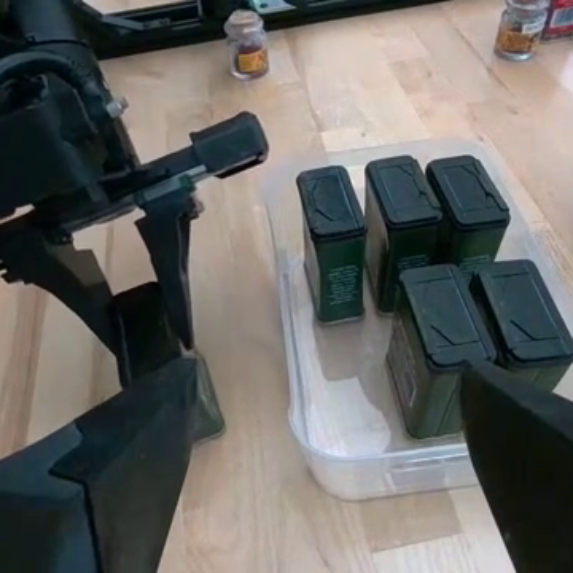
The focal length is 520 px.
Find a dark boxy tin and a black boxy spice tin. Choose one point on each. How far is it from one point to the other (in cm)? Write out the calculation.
Dark boxy tin: at (476, 214), depth ≈ 27.4 cm
Black boxy spice tin: at (537, 347), depth ≈ 22.1 cm
Gap across the image ≈ 6.6 cm
Depth gap = 27.4 - 22.1 = 5.3 cm
Straight-line distance = sqrt(gap across the image^2 + depth gap^2) = sqrt(6.6^2 + 5.3^2) = 8.5 cm
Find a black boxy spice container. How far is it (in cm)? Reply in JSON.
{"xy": [441, 336], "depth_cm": 23.0}
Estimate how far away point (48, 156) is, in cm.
18.6
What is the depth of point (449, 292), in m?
0.244
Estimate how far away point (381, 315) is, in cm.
34.1
